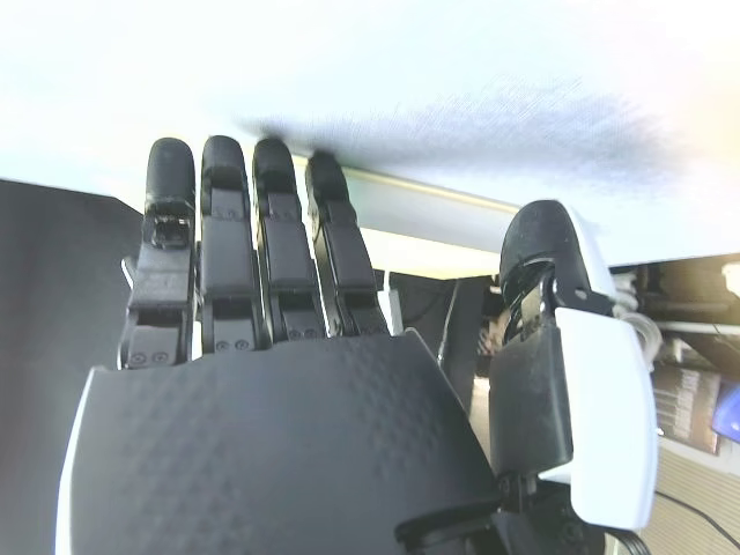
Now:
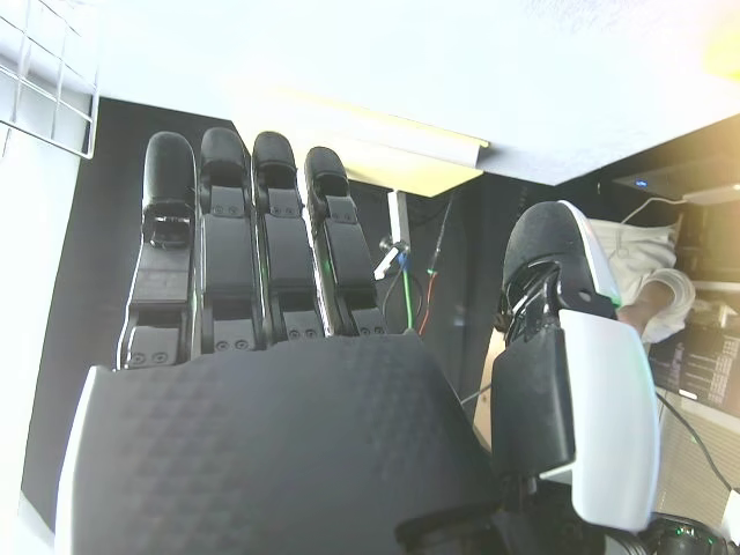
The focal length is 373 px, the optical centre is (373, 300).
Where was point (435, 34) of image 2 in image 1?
[504, 152]
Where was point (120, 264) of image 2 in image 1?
[27, 376]
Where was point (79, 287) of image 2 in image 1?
out of view
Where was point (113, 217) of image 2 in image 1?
[16, 319]
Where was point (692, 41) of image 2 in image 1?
out of view
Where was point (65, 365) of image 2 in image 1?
out of view
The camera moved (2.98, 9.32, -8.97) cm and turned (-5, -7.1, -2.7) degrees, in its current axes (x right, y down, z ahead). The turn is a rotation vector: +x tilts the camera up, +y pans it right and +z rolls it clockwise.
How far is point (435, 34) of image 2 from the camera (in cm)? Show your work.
In image 1: (504, 152)
Lens distortion: too large to triangulate
Depth ~ 21.1 cm
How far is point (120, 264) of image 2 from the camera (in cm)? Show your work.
In image 1: (27, 376)
Lens distortion: too large to triangulate
Depth ~ 58.6 cm
